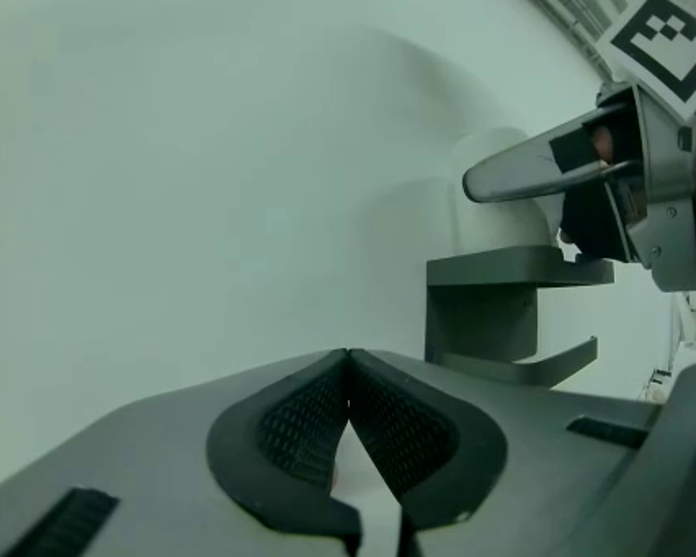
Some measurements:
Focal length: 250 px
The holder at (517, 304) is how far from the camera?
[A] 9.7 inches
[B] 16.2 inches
A
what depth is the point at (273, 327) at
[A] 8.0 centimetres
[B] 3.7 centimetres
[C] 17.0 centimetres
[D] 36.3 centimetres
C
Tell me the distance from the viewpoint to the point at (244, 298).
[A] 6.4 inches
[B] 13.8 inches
A
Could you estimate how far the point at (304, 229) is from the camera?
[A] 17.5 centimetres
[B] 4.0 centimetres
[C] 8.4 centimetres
A
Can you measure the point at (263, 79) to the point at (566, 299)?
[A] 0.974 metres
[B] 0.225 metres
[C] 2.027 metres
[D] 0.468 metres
D
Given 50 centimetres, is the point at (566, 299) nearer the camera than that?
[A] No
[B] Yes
B
